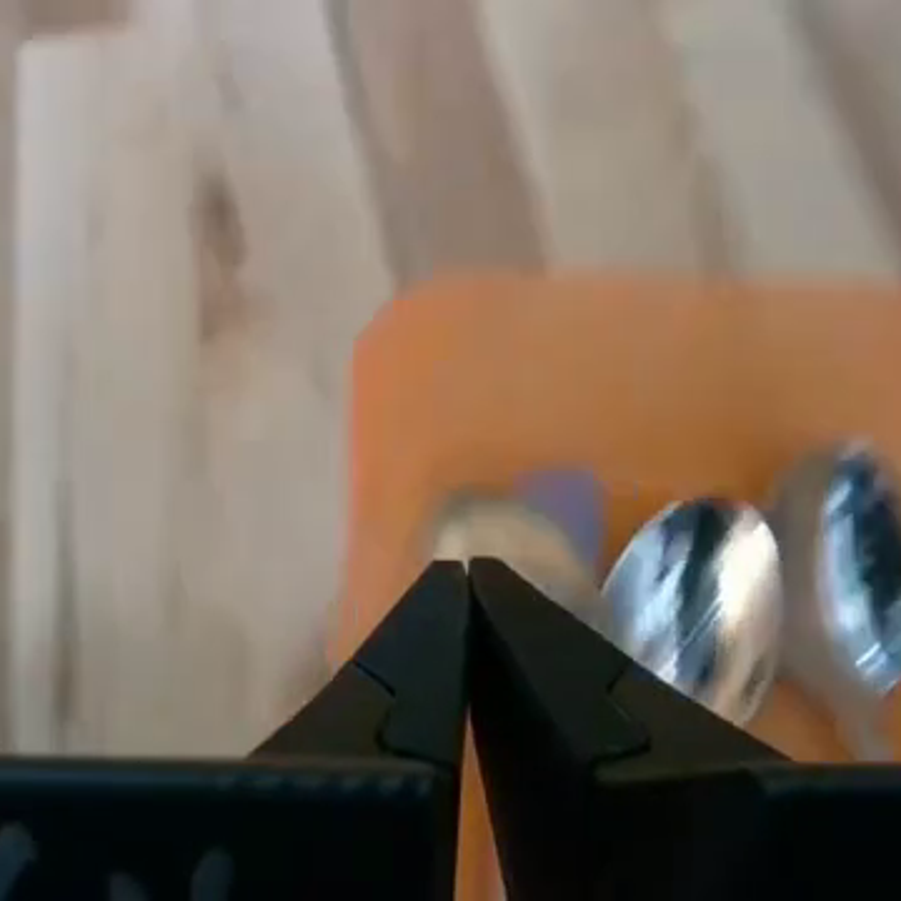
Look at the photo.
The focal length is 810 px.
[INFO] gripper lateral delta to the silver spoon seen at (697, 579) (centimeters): right: 4.5
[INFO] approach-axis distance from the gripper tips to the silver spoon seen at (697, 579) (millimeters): 37
